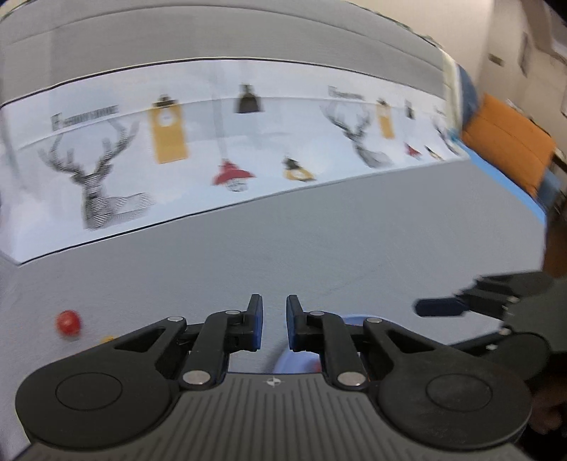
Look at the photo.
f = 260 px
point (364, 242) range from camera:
0.407 metres
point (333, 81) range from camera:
0.574 metres
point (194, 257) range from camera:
0.336 metres
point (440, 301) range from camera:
0.193 metres
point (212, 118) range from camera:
0.457 metres
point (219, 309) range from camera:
0.285 metres
